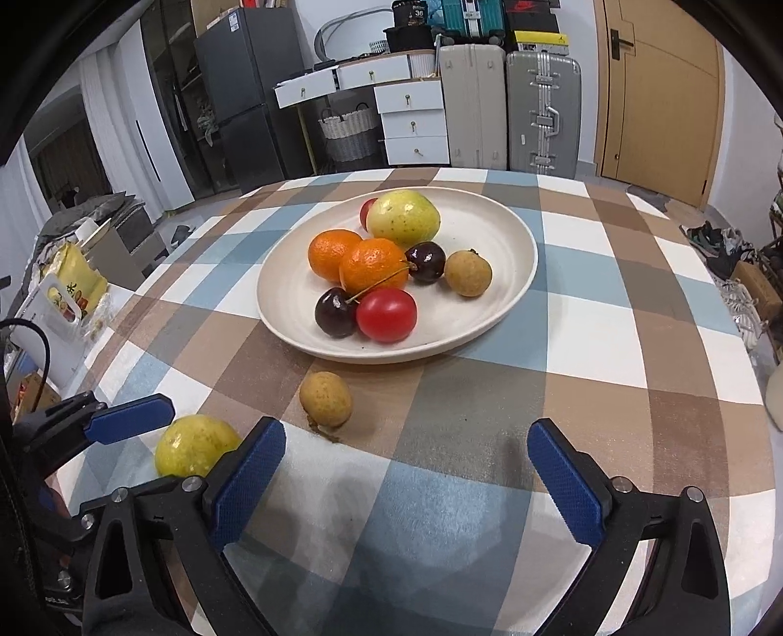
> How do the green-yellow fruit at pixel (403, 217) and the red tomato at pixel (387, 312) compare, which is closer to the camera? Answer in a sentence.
Between the green-yellow fruit at pixel (403, 217) and the red tomato at pixel (387, 312), the lens is nearest to the red tomato.
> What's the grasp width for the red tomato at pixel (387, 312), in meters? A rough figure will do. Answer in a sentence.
Measured across, the red tomato at pixel (387, 312) comes to 0.03 meters.
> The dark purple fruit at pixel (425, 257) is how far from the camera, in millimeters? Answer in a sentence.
Looking through the camera, the dark purple fruit at pixel (425, 257) is about 198 millimeters away.
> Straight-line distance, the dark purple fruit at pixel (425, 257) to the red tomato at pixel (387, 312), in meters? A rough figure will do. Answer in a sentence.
The 3D distance between the dark purple fruit at pixel (425, 257) and the red tomato at pixel (387, 312) comes to 0.06 meters.
